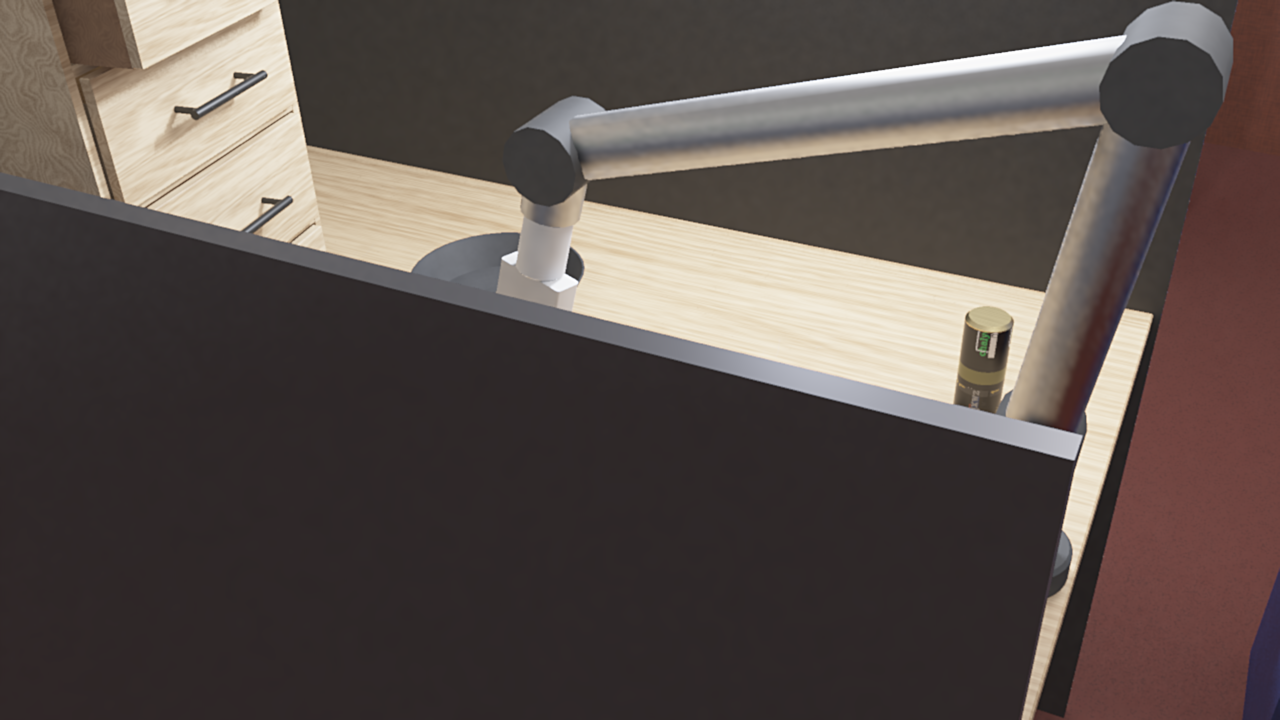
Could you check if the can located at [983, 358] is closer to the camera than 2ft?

No.

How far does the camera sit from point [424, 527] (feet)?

Approximately 2.5ft.

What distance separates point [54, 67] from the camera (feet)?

Depth: 3.6ft.

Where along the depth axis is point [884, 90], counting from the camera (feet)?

3.2ft.

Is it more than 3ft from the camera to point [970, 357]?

Yes.

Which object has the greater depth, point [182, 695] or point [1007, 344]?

I'd go with point [1007, 344].

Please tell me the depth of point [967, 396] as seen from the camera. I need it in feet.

Estimated at 4.4ft.

